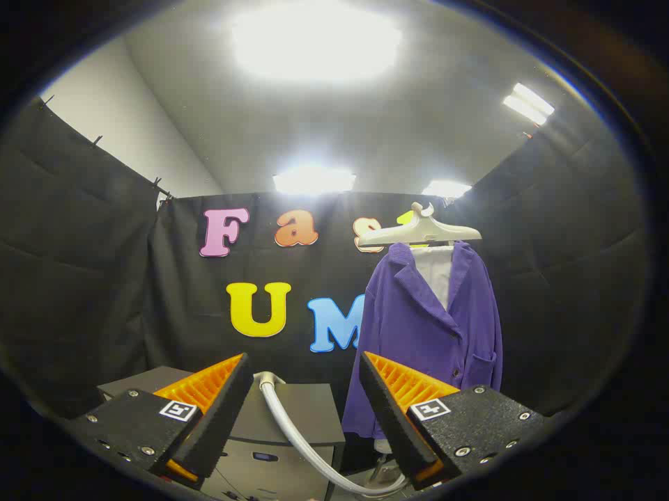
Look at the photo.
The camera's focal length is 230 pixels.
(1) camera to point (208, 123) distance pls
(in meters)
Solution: Roughly 1.465 meters
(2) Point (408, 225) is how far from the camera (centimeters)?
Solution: Roughly 61.4 centimeters
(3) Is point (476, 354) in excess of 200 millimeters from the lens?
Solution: Yes
